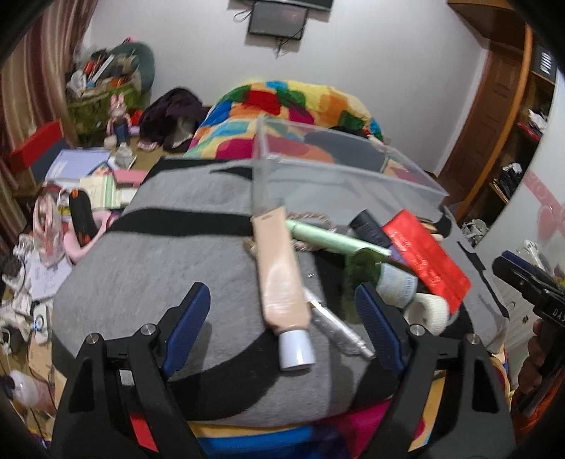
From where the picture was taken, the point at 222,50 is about 119.3 centimeters away.
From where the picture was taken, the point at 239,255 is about 18.6 centimeters away.
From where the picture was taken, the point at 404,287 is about 14.1 centimeters away.
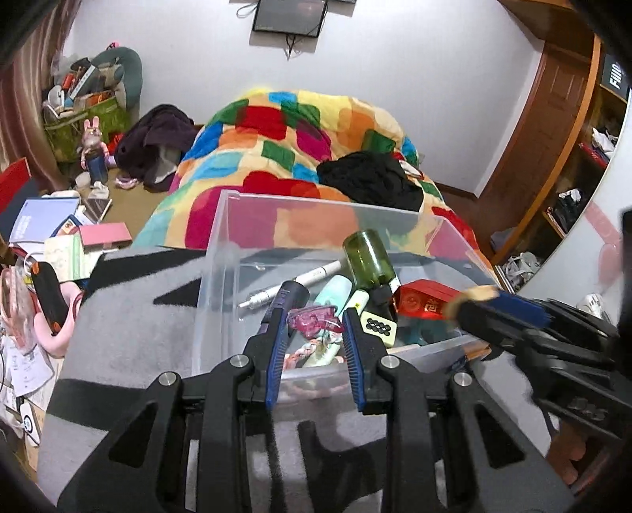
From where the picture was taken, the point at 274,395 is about 7.1 centimeters away.
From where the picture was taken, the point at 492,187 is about 185.1 centimeters away.
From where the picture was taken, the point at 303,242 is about 25.0 centimeters away.
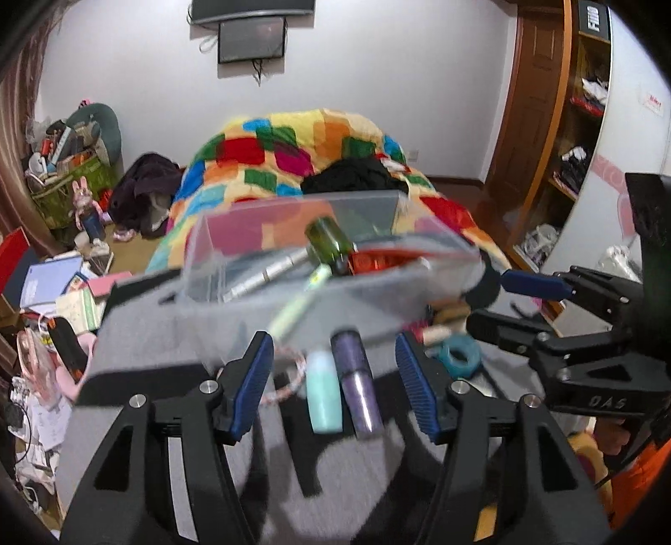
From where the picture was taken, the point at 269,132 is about 76.9 centimeters away.
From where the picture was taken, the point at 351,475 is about 13.2 centimeters away.
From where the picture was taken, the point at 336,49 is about 118.8 centimeters away.
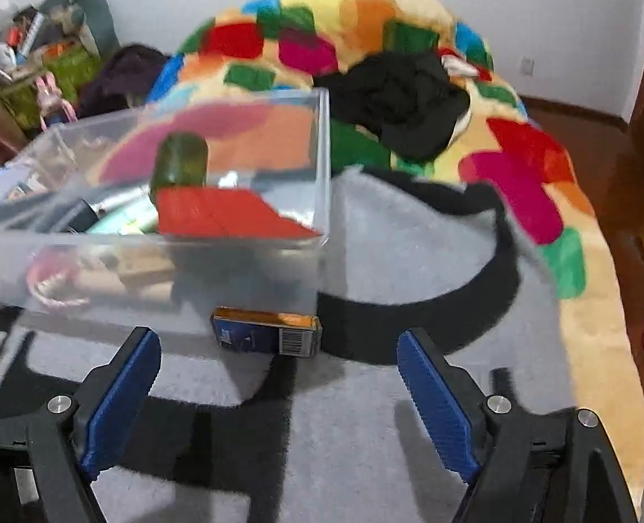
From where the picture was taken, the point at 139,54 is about 80.9 centimeters away.
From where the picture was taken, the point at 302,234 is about 12.1 centimeters away.
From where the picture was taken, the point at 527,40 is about 131.2 centimeters away.
